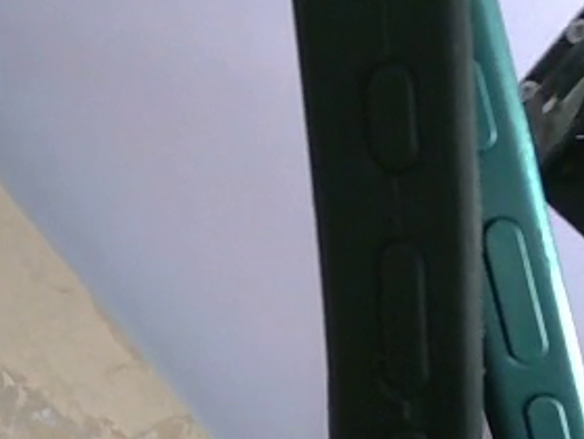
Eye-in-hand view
1. Which has the larger distance to the camera, point column 146, row 167 or point column 501, row 271?
[1] point column 501, row 271
[2] point column 146, row 167
2
2. Out of point column 503, row 356 and point column 163, row 211, which is closer in?
[1] point column 163, row 211
[2] point column 503, row 356
2
3. How much deeper does point column 131, row 269 sit in the image than point column 535, row 236?
[1] 73 centimetres
[2] 120 centimetres
1
4. How far is point column 582, row 300 from me, looking through this camera?
[1] 72 centimetres
[2] 143 centimetres
1
